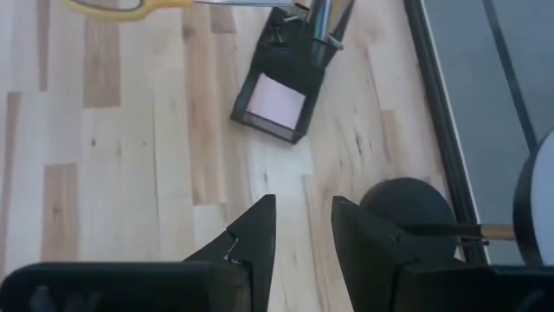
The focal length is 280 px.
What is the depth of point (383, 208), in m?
0.404
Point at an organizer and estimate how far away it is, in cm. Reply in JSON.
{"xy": [286, 73], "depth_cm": 42.3}
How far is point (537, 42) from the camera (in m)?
1.794
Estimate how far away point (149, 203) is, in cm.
36.6
